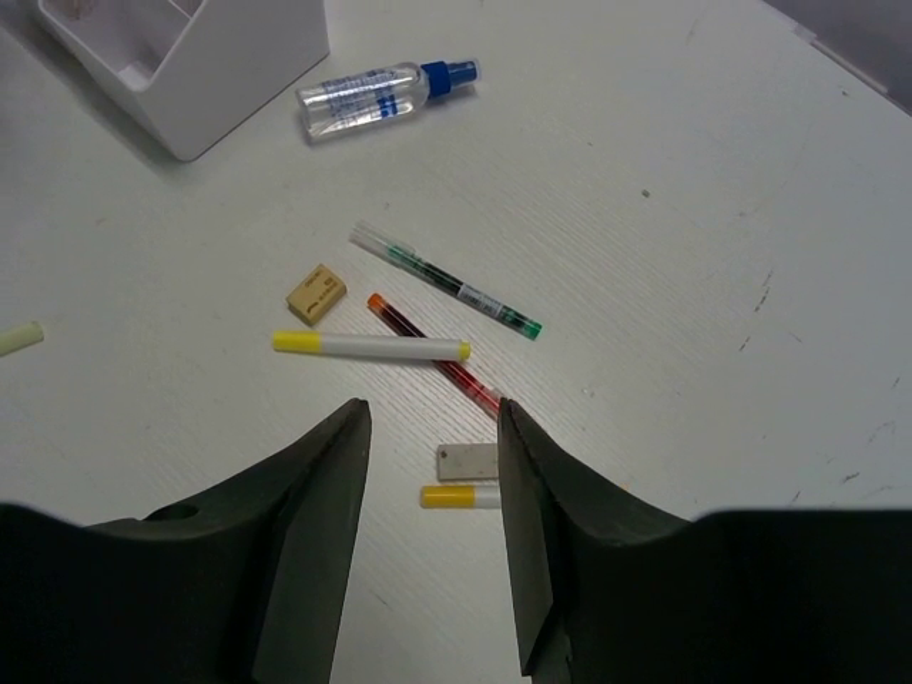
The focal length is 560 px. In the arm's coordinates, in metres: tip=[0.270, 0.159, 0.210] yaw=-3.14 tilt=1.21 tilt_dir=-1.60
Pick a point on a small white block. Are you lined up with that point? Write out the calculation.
Small white block: at (460, 462)
Where the gripper would land if lowered vertically: (417, 481)
Gap right in the picture ≈ 0.025 m
Gap up in the picture ≈ 0.011 m
Picture right, in the arm's axes = (cos(yaw), sin(yaw)) = (cos(-3.14), sin(-3.14)) = (-1.000, -0.002)
Picture up, in the arm's axes = (-sin(yaw), cos(yaw)) = (0.002, -1.000)
Move = gap right · picture right + gap up · picture up = 0.025 · (-1.000, -0.002) + 0.011 · (0.002, -1.000) = (-0.025, -0.011) m
New position = tip + move = (0.270, 0.159) + (-0.025, -0.011) = (0.245, 0.148) m
Distance to move = √((-0.025)² + (-0.011)²) = 0.027 m
Lined up (within 0.02 m)? 0.027 ≥ 0.02, so no
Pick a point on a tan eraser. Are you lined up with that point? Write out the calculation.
Tan eraser: at (321, 288)
Where the gripper would land if lowered vertically: (417, 481)
Gap right in the picture ≈ -0.066 m
Gap up in the picture ≈ 0.117 m
Picture right, in the arm's axes = (cos(yaw), sin(yaw)) = (cos(-3.14), sin(-3.14)) = (-1.000, -0.002)
Picture up, in the arm's axes = (-sin(yaw), cos(yaw)) = (0.002, -1.000)
Move = gap right · picture right + gap up · picture up = -0.066 · (-1.000, -0.002) + 0.117 · (0.002, -1.000) = (0.066, -0.117) m
New position = tip + move = (0.270, 0.159) + (0.066, -0.117) = (0.336, 0.042) m
Distance to move = √(0.066² + (-0.117)²) = 0.134 m
Lined up (within 0.02 m)? 0.134 ≥ 0.02, so no
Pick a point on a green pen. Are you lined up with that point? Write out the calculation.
Green pen: at (368, 238)
Where the gripper would land if lowered vertically: (417, 481)
Gap right in the picture ≈ -0.039 m
Gap up in the picture ≈ 0.156 m
Picture right, in the arm's axes = (cos(yaw), sin(yaw)) = (cos(-3.14), sin(-3.14)) = (-1.000, -0.002)
Picture up, in the arm's axes = (-sin(yaw), cos(yaw)) = (0.002, -1.000)
Move = gap right · picture right + gap up · picture up = -0.039 · (-1.000, -0.002) + 0.156 · (0.002, -1.000) = (0.039, -0.156) m
New position = tip + move = (0.270, 0.159) + (0.039, -0.156) = (0.309, 0.003) m
Distance to move = √(0.039² + (-0.156)²) = 0.161 m
Lined up (within 0.02 m)? 0.161 ≥ 0.02, so no
